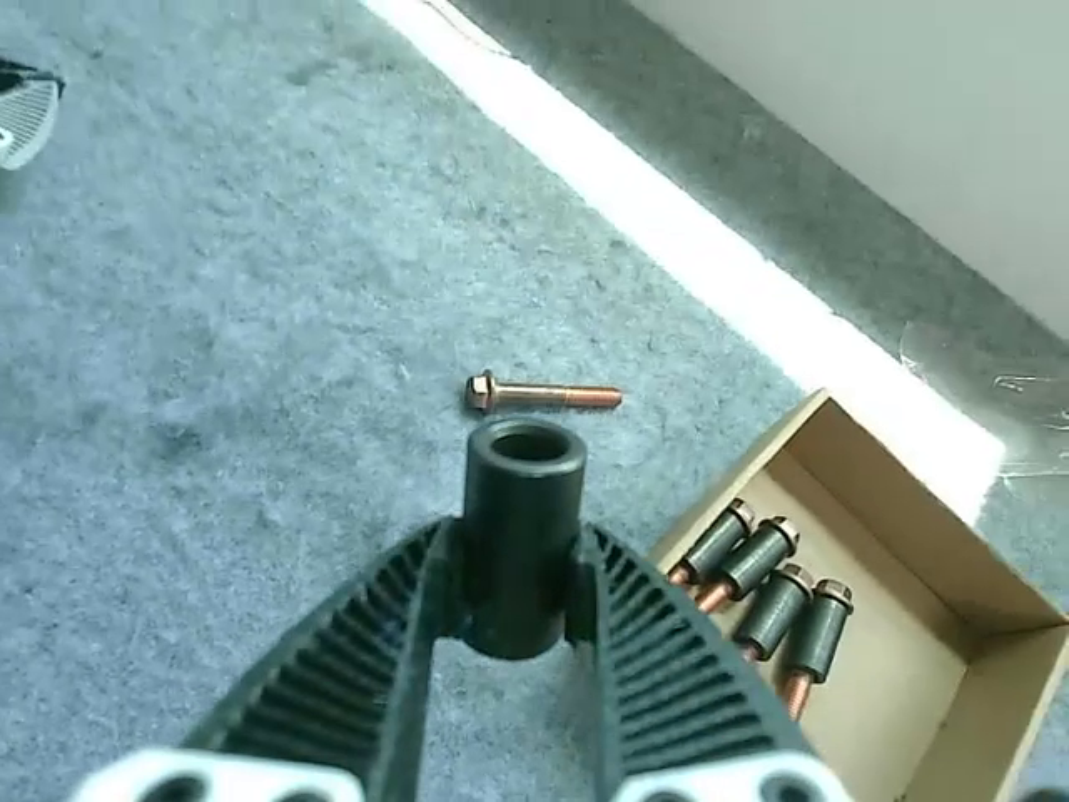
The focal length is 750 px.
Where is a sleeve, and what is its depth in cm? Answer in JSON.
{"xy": [525, 518], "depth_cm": 11.7}
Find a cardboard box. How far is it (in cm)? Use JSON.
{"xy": [937, 567], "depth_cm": 36.1}
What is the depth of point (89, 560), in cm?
27.6
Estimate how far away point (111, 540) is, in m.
0.281
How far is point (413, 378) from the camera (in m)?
0.343
